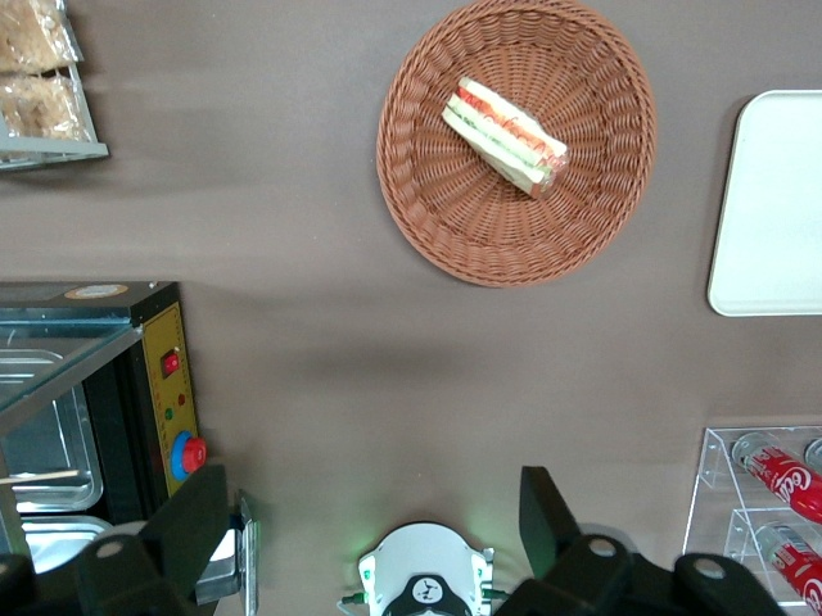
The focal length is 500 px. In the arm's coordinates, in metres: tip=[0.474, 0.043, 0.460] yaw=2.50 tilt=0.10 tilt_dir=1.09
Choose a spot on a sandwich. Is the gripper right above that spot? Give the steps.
Sandwich: at (502, 135)
Going straight down, the gripper lands at: (396, 258)
Error right in the picture ≈ 0.107 m
Error up in the picture ≈ 0.135 m
Picture right, in the arm's axes = (cos(yaw), sin(yaw)) = (cos(2.50), sin(2.50)) = (-0.801, 0.598)
Picture up, in the arm's axes = (-sin(yaw), cos(yaw)) = (-0.598, -0.801)
Move = error right × picture right + error up × picture up = 0.107 × (-0.801, 0.598) + 0.135 × (-0.598, -0.801) = (-0.166, -0.044) m
New position = tip + move = (0.474, 0.043) + (-0.166, -0.044) = (0.308, -0.001) m
Length of the move = √((-0.166)² + (-0.044)²) = 0.172 m
Lined up (within 0.02 m)? 0.172 ≥ 0.02, so no
